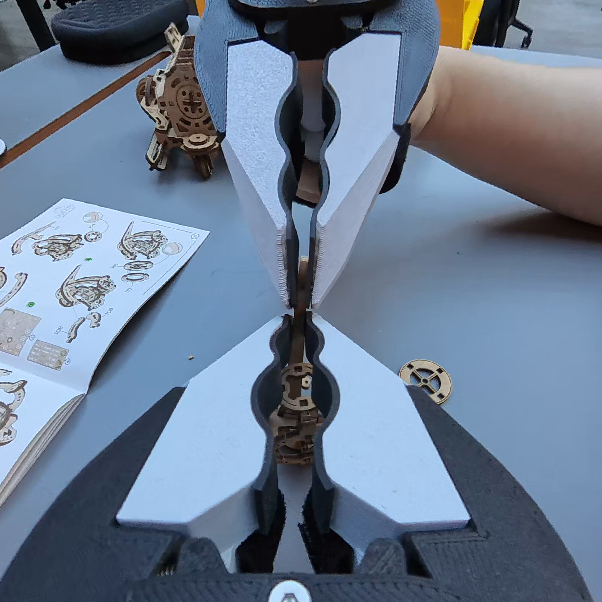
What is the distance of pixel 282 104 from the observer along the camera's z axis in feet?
0.461

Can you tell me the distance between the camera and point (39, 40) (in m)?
2.067

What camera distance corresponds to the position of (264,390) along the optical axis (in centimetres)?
9.6

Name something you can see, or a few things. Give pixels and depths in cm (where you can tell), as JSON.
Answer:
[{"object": "built wooden model", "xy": [179, 105], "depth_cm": 31.8}, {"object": "open instruction booklet", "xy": [8, 340], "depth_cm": 21.7}, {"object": "small wooden sub-assembly", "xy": [294, 415], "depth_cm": 14.7}, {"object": "grey table", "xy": [524, 340], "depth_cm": 22.3}, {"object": "loose wooden wheel", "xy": [425, 380]}]

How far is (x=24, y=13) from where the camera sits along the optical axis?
6.581 feet

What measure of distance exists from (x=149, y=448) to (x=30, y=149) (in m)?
0.425

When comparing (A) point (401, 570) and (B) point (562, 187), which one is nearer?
(A) point (401, 570)

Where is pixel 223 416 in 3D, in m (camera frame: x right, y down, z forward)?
(-0.018, 0.028, 0.083)

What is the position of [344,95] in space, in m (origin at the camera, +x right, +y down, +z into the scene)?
(0.015, -0.069, 0.138)

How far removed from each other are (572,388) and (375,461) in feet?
0.624

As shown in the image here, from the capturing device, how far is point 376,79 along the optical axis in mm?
140

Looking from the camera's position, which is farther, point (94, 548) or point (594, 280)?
point (594, 280)

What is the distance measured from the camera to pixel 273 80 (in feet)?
0.474

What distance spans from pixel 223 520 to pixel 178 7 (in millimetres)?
704

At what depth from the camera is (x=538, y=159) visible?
0.258 m

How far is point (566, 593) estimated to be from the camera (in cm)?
4.8

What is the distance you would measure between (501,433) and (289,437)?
11.4 cm
